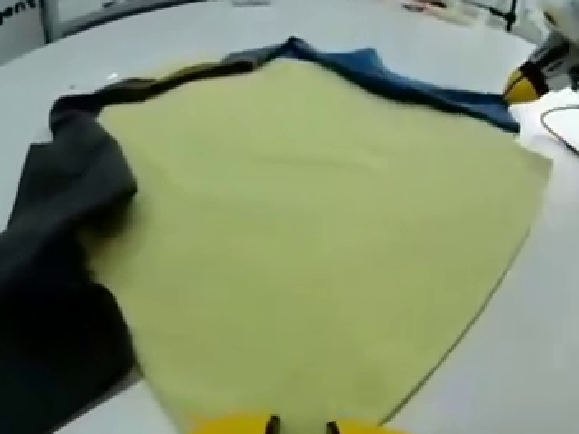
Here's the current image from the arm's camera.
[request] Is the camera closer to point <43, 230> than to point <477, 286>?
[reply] yes
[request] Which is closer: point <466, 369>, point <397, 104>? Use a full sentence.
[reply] In the depth comparison of point <466, 369> and point <397, 104>, the closer one is point <466, 369>.
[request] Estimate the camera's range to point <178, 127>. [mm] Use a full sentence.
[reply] Point <178, 127> appears at a camera distance of 273 mm.
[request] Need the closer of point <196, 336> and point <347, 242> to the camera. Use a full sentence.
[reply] Weighing point <196, 336> against point <347, 242> for camera distance, the nearer is point <196, 336>.
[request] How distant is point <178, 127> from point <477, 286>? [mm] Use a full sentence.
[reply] The distance from point <477, 286> to point <178, 127> is 247 mm.
